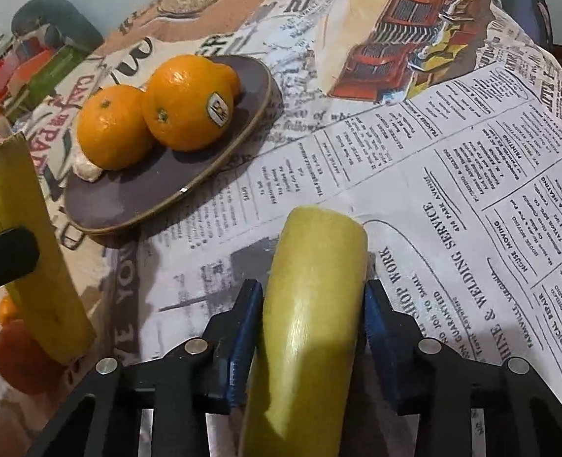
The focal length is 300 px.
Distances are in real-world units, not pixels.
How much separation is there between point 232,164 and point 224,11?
1.071ft

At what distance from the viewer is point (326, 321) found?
0.10m

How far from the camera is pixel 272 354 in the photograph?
92 millimetres

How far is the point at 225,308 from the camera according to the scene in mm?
140

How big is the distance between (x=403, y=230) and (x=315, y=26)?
0.23 metres

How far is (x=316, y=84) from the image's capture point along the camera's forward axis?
201mm

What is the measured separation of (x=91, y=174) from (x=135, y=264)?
108mm

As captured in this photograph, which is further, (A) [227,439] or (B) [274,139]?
(B) [274,139]

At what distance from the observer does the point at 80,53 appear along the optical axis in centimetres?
112.0

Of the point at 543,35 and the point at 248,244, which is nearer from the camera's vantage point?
the point at 248,244

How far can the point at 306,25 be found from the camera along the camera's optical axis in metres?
0.26

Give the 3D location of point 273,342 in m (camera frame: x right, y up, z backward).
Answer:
(-0.003, -0.037, -0.095)

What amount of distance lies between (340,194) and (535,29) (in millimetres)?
1231

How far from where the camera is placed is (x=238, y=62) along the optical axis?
0.757 feet

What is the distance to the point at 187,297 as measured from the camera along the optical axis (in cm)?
14.7

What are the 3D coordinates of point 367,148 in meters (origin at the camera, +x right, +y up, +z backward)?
(0.048, 0.044, -0.160)

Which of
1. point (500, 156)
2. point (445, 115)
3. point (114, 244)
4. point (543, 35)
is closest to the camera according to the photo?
point (500, 156)

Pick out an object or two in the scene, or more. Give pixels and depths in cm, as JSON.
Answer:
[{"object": "newsprint-pattern cloth", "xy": [515, 234], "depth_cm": 11.2}]
